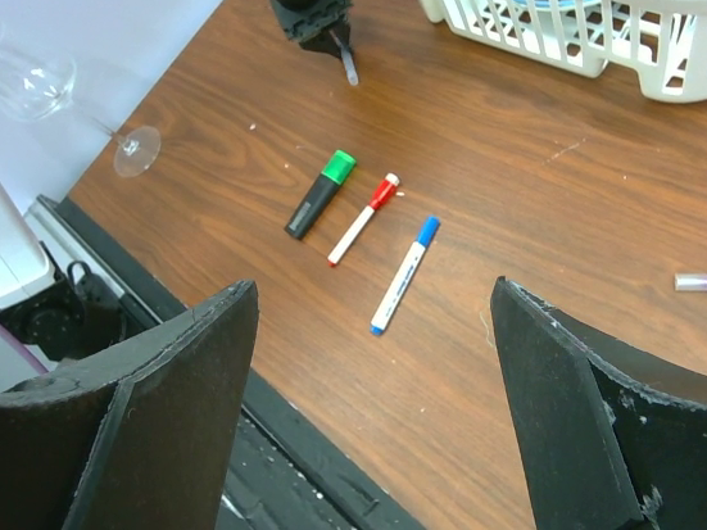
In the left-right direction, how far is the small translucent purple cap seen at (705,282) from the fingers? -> right 0.250 metres
